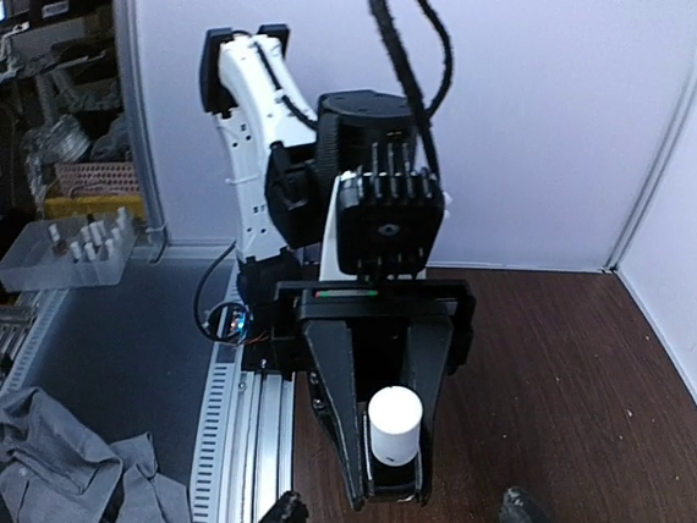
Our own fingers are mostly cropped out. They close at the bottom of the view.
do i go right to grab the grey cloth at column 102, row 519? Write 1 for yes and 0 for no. 0
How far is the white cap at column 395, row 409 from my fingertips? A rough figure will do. 0.03 meters
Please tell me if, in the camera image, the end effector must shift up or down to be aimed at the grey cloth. Down
